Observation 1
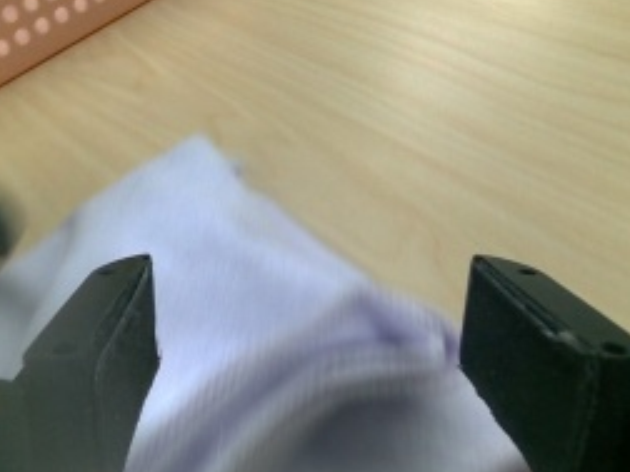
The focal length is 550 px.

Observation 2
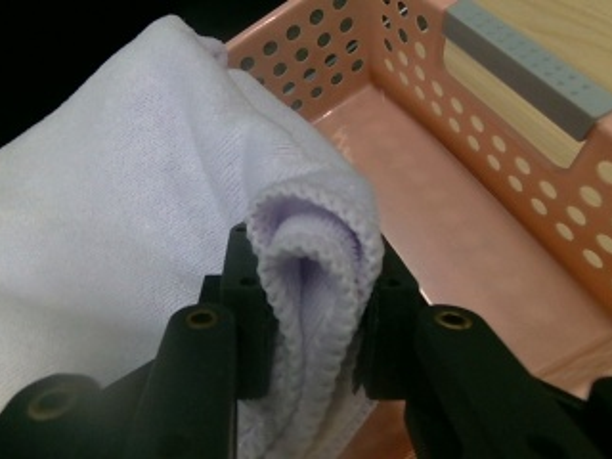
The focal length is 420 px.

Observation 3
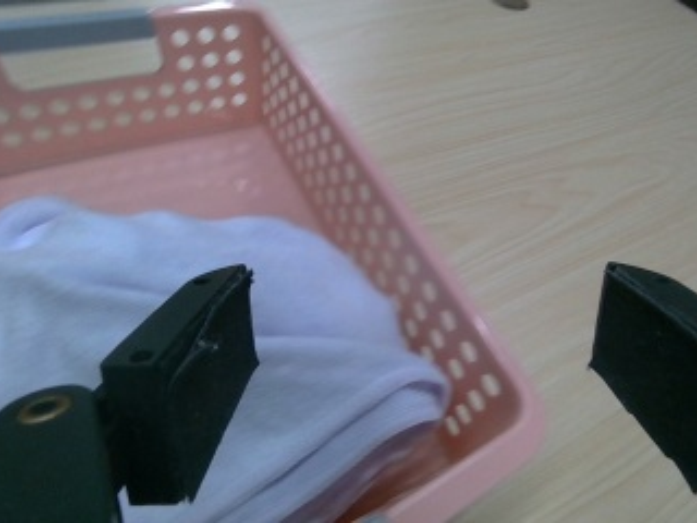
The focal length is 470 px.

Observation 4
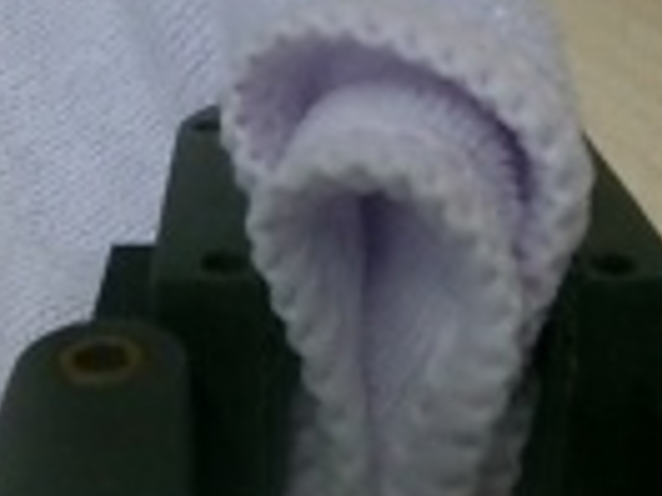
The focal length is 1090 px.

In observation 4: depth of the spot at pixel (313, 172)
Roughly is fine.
8 centimeters from the camera.
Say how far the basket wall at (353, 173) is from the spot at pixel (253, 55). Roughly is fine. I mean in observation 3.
About 13 centimeters.
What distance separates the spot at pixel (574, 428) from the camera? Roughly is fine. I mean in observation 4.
It's about 8 centimeters away.
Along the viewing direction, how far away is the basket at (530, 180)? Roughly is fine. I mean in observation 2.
The depth is 19 centimeters.
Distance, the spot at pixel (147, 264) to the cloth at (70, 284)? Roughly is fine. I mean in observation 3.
~3 centimeters
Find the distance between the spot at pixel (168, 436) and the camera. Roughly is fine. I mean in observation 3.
Approximately 7 centimeters.
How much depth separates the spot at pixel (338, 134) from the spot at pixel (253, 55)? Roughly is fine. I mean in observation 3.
About 7 centimeters.
